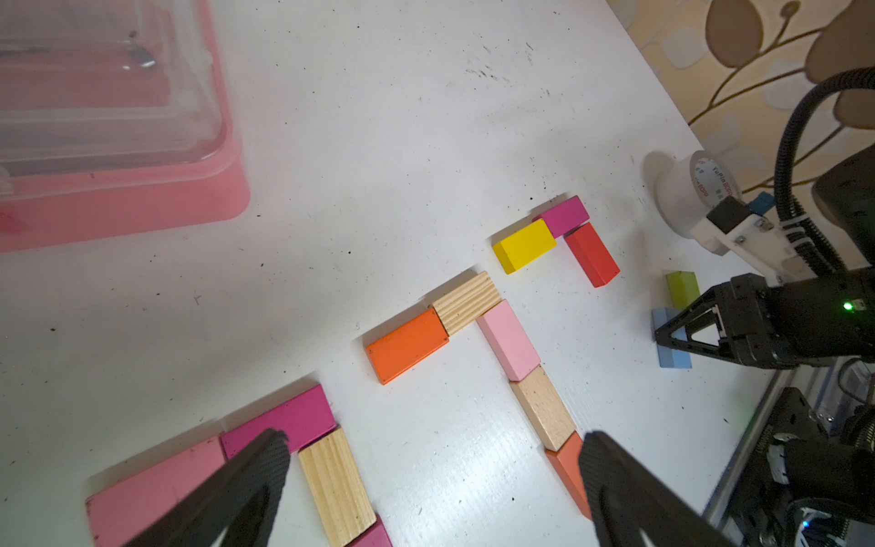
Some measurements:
<question>What's the actual width across the pink block at pixel (499, 323)?
(A) 3.1 cm
(B) 1.5 cm</question>
<answer>(A) 3.1 cm</answer>
<question>Please identify which of the magenta block at pixel (302, 416) and the yellow block at pixel (521, 247) is nearest the camera.
(A) the yellow block
(B) the magenta block</question>
<answer>(B) the magenta block</answer>
<question>Any idea how wide the yellow block at pixel (521, 247) is?
(A) 1.4 cm
(B) 3.0 cm
(C) 0.7 cm</question>
<answer>(B) 3.0 cm</answer>
